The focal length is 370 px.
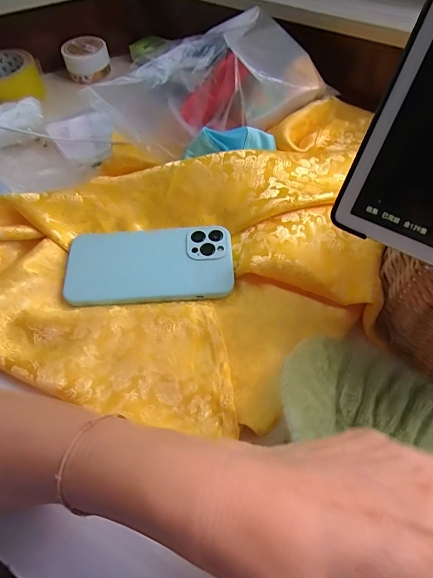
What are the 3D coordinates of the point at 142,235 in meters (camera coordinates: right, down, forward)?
(-0.078, -0.056, 0.386)

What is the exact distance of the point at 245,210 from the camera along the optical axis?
0.386 metres

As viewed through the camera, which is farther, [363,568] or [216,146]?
[216,146]

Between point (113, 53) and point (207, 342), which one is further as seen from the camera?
point (113, 53)

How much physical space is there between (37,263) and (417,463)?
1.149ft

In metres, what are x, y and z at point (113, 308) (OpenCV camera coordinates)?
(-0.096, 0.018, 0.344)

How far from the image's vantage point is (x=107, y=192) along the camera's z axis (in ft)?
1.313

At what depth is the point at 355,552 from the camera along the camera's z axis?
12.1 cm

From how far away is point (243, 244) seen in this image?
1.235 ft

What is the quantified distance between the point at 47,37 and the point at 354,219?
589mm

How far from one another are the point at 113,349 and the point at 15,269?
12.9cm

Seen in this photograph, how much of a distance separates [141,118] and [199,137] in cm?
8.1

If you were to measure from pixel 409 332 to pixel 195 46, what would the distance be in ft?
1.162

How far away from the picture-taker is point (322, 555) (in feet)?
0.401

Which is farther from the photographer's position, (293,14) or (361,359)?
(293,14)

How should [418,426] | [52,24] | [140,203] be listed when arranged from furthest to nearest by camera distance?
[52,24] > [140,203] > [418,426]

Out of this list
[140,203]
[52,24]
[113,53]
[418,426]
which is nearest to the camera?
[418,426]

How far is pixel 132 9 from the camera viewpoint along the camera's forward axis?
61.2 centimetres

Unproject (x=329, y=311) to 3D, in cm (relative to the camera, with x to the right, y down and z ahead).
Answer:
(10.1, 2.0, 33.1)

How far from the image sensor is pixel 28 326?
33.0 centimetres

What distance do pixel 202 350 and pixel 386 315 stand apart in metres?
0.160

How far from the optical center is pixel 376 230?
0.794ft

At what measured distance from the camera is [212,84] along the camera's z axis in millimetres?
400
